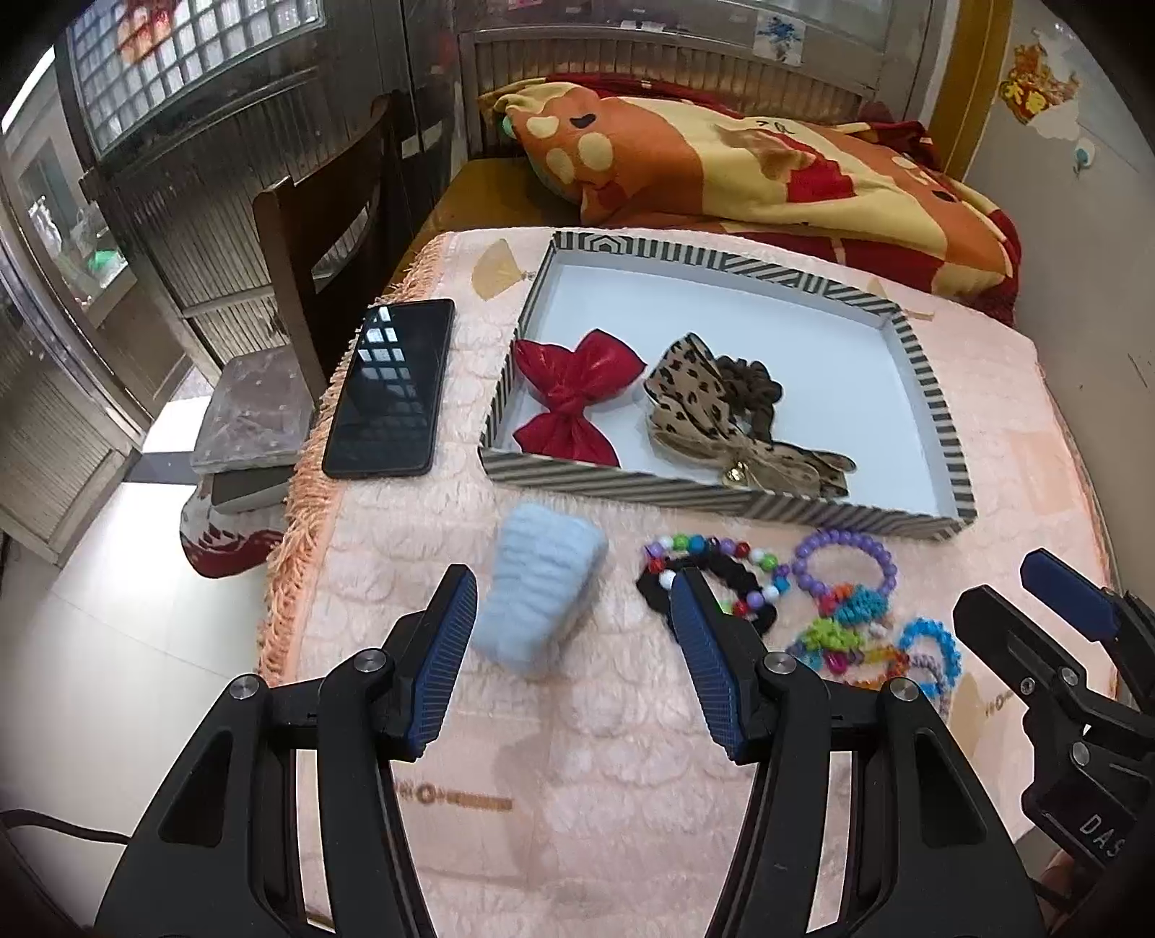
Prompt: Approaching the brown scrunchie at (x=751, y=392) to sweep it over to the black phone: come at it from the left or right, in camera terms?
Response: right

Prompt: If the robot must leave behind whichever item appears nearer the bottom of the photo, which of the black beaded scrunchie at (x=712, y=561) or the leopard bow at (x=691, y=418) does it take?
Response: the leopard bow

Prompt: Sweeping the light blue fuzzy scrunchie at (x=547, y=558) closer to the brown scrunchie at (x=751, y=392): fingers go on which side of the light blue fuzzy scrunchie at (x=547, y=558), right or left, in the camera view?
Response: left

Prompt: To swap the black phone and the red bow at (x=603, y=366), which way should someone at the camera slide the black phone, right or left?
Response: right

